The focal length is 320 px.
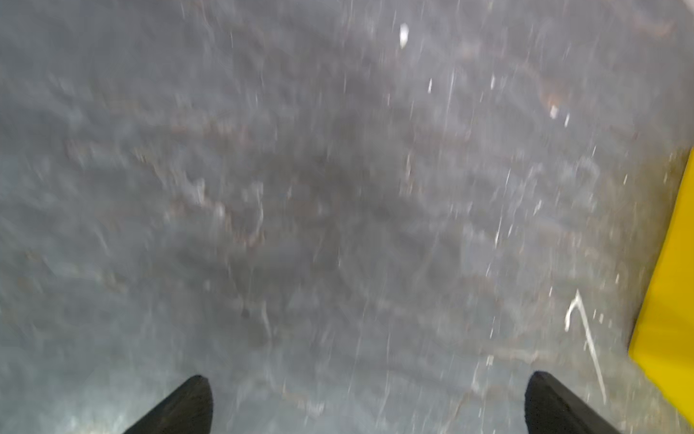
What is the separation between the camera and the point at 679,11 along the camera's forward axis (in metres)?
0.325

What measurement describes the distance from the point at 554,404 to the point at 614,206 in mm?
233

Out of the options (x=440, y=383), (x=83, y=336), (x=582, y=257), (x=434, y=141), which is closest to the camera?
(x=83, y=336)

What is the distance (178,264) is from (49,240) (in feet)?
0.152

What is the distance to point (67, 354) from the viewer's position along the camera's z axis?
0.436 ft

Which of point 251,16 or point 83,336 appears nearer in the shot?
point 83,336

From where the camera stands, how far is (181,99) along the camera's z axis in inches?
6.32

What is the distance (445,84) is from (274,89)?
111 mm

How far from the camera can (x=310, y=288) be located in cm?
16.3

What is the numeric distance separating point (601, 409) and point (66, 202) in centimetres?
31.8

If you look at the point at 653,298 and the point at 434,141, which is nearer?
the point at 434,141

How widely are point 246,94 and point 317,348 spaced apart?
125mm

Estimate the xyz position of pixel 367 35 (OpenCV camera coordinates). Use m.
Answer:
(0.013, -0.104, 0.197)

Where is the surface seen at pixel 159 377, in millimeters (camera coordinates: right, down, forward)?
(-77, 63, 140)

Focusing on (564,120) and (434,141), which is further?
(564,120)

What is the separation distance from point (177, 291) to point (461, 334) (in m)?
0.148

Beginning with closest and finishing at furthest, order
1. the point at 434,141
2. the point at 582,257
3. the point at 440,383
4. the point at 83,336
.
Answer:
the point at 83,336
the point at 440,383
the point at 434,141
the point at 582,257

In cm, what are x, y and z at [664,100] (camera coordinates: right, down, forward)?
(30.4, -10.4, 28.6)

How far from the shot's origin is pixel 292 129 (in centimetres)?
17.4

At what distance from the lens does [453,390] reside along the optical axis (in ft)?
0.576

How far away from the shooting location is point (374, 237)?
0.581 ft

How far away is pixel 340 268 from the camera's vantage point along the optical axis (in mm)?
169

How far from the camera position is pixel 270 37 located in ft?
0.587
